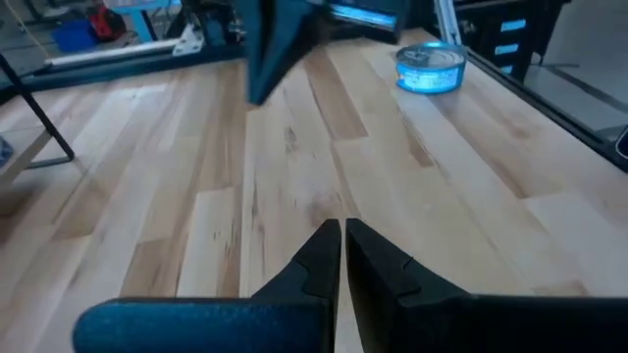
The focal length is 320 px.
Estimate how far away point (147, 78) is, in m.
0.53
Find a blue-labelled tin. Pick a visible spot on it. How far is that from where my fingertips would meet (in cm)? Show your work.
Where the fingertips would meet: at (345, 235), depth ≈ 11.0 cm
Blue-labelled tin: at (430, 62), depth ≈ 38.6 cm
Ahead = object depth - fingertip depth = 38.6 - 11.0 = 27.6 cm
Right of the fingertips ≈ 12.9 cm
Down from the fingertips ≈ -16.2 cm
Straight-line distance = √(ahead² + right² + down²) = √(27.6² + 12.9² + (-16.2)²) = 34.5 cm
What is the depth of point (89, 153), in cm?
37.3
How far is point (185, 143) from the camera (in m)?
0.36
